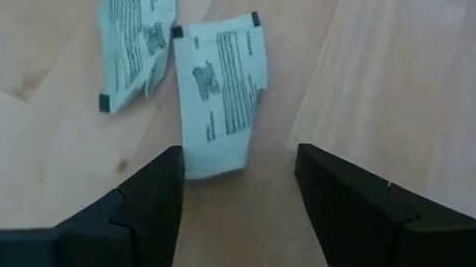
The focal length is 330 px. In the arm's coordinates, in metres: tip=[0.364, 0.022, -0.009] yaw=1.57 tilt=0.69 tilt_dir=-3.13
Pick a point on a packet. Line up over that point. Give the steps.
Packet: pixel (222, 89)
Where the gripper would land: (238, 155)
Error right in the image ≈ -0.005 m
Error up in the image ≈ 0.023 m
Image right, in the arm's axes = (cos(yaw), sin(yaw)) = (cos(1.57), sin(1.57)) = (0.001, 1.000)
Image up, in the arm's axes = (-sin(yaw), cos(yaw)) = (-1.000, 0.001)
Move = error right × image right + error up × image up = -0.005 × (0.001, 1.000) + 0.023 × (-1.000, 0.001) = (-0.023, -0.005) m
Goal = tip + move = (0.364, 0.022) + (-0.023, -0.005) = (0.341, 0.017) m
Distance to move = √((-0.023)² + (-0.005)²) = 0.024 m
Lined up before moving (within 0.02 m)? 0.024 ≥ 0.02, so no
